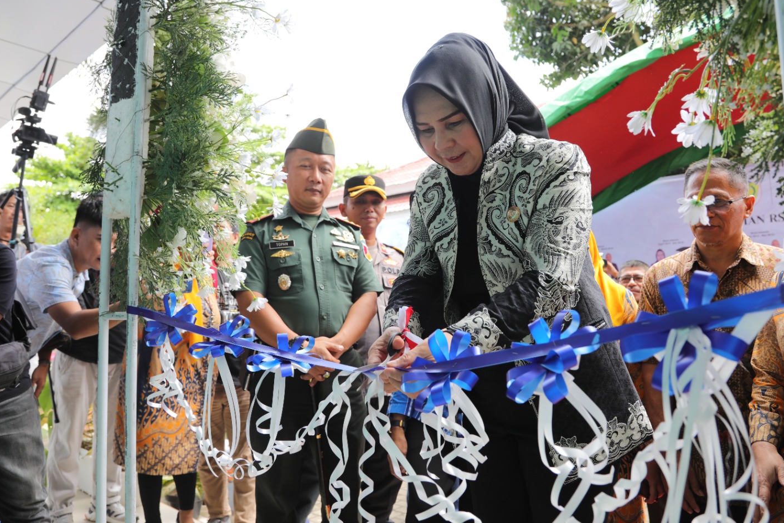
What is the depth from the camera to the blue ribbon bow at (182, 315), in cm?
186.9
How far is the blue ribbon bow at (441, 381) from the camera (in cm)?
124.0
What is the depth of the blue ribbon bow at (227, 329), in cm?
176.8
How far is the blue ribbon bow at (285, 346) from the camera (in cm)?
160.8
